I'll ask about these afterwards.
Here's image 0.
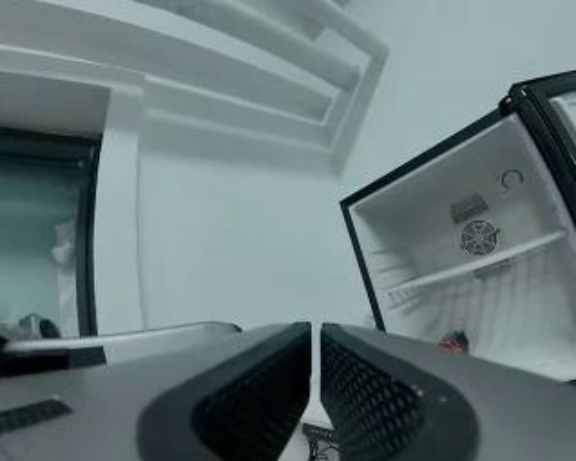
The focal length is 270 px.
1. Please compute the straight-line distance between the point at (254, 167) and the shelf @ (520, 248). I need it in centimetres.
Best guess: 93.2 cm.
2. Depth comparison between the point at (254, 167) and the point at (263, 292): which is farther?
The point at (254, 167) is more distant.
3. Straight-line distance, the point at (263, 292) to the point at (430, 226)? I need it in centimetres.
roughly 55.6 cm
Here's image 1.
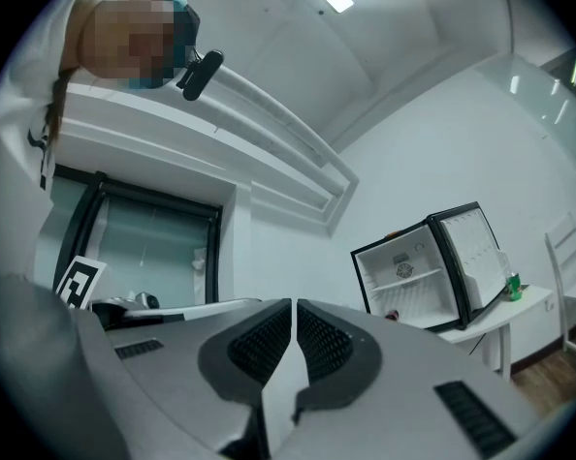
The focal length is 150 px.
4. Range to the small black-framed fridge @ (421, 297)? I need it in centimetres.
Roughly 54.8 cm from the viewpoint.
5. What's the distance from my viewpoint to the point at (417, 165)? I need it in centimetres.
That's 88.3 cm.
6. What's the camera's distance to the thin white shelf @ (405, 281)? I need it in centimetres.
I'd say 52.8 cm.
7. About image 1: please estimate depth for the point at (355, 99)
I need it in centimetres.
I'd estimate 139.4 cm.
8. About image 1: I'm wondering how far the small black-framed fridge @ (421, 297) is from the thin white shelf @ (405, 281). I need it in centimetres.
Straight line: 20.5 cm.
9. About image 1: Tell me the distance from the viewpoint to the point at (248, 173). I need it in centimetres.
Around 111.1 cm.
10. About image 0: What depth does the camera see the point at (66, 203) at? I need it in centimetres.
Roughly 85.3 cm from the viewpoint.
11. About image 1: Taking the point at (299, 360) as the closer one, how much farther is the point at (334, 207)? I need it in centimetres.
It's 87.4 cm deeper.
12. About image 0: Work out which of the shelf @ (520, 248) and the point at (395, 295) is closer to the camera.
The shelf @ (520, 248) is closer to the camera.
